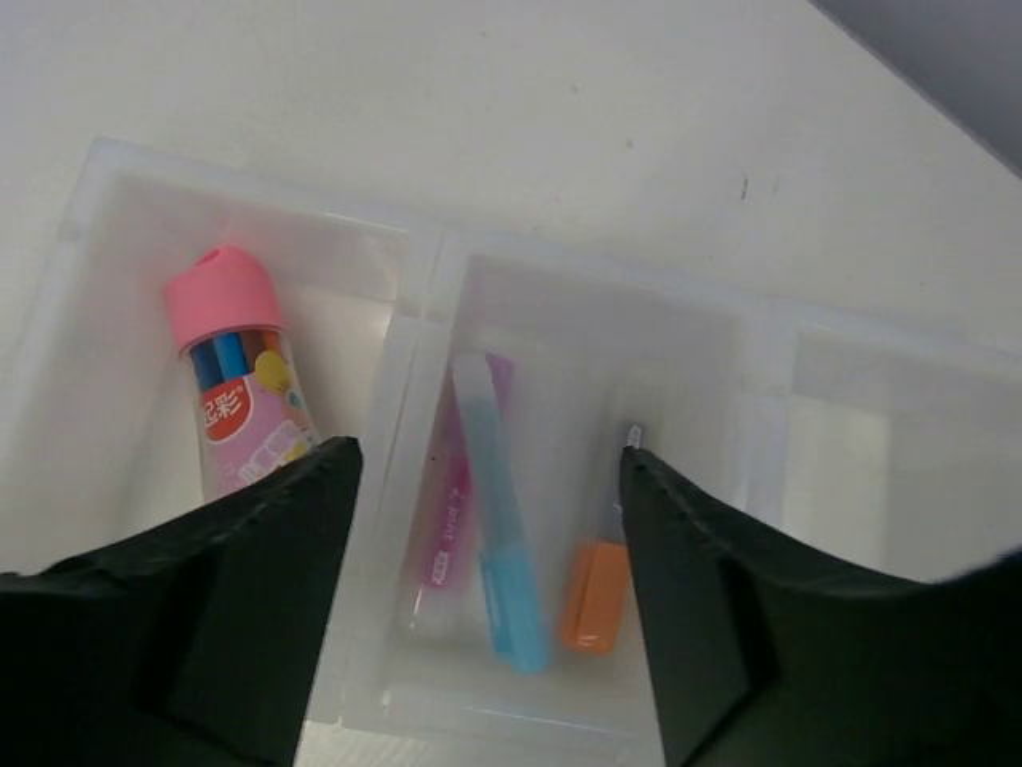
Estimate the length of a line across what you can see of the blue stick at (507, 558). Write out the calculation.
Physical span ~ 12.8 cm
Opposite edges: (479, 356), (524, 672)
Apparent span = sqrt((524 - 479)**2 + (672 - 356)**2) = 319 px
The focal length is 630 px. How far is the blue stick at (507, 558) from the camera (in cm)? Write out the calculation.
Depth = focal length * physical span / apparent span = 630 * 12.8 / 319 = 25.3 cm
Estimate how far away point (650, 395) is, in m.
0.286
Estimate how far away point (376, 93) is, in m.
0.312
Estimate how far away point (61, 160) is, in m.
0.286
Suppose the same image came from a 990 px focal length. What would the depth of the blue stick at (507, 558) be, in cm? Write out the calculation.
Depth = focal length * physical span / apparent span = 990 * 12.8 / 319 = 39.7 cm
